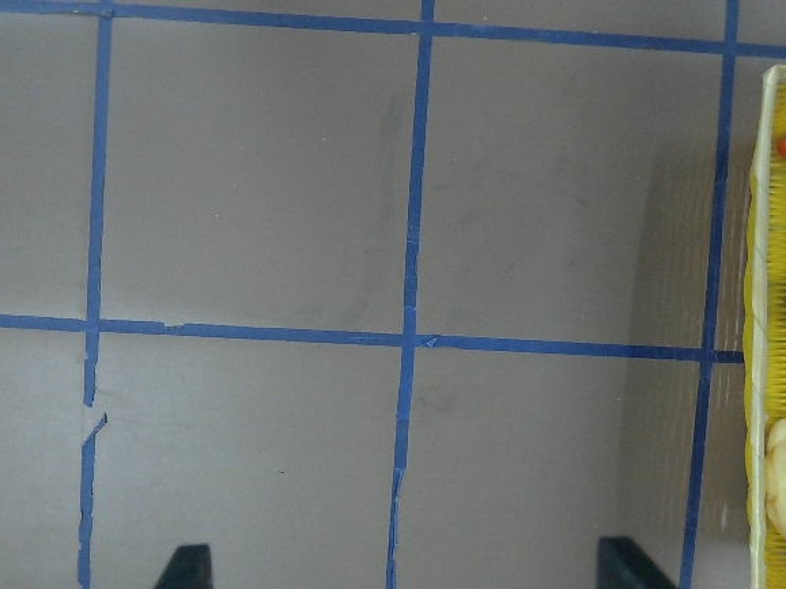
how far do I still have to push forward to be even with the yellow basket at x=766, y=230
It's 0.279 m.

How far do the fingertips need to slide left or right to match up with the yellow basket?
I'd say 0.264 m to the right.

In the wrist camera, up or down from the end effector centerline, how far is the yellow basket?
Go 0.095 m up.

